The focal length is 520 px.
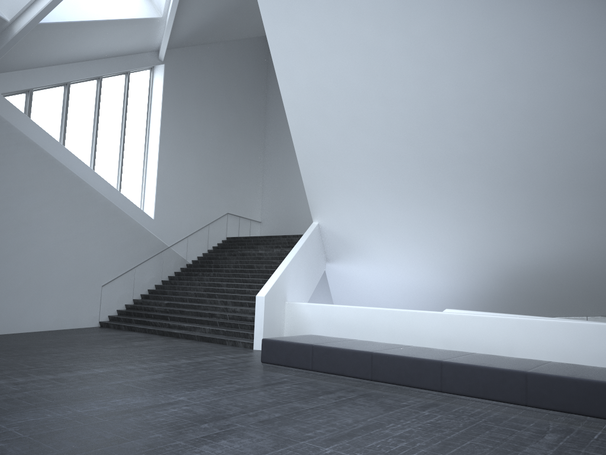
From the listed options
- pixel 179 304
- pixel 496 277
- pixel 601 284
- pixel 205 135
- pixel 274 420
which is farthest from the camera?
pixel 205 135

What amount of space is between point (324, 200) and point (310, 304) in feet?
14.3

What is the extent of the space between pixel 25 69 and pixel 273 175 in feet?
46.6

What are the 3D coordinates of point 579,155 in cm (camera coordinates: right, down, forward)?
(541, -141, 1028)

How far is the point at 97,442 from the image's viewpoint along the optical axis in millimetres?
4995

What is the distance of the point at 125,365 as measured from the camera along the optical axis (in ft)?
31.1

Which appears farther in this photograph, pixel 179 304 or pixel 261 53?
pixel 261 53

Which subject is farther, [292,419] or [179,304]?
[179,304]

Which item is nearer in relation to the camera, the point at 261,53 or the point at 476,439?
the point at 476,439

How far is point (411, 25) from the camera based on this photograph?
10412mm

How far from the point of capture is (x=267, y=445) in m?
5.13

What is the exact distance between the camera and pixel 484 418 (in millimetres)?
6553

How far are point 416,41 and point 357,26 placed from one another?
4.60 ft

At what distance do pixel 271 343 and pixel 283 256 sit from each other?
940 centimetres

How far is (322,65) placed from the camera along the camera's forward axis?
41.4 feet

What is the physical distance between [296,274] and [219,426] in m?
9.74

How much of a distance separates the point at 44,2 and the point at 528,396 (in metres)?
11.8

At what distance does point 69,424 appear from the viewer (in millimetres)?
5571

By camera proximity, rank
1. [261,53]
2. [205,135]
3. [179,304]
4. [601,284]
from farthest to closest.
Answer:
1. [261,53]
2. [205,135]
3. [179,304]
4. [601,284]

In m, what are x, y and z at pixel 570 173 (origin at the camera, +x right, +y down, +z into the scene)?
(5.46, -1.09, 10.70)

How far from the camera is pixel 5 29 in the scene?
11.6 m

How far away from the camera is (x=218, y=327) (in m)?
14.2

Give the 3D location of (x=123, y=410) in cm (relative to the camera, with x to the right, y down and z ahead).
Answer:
(-213, 217, 623)
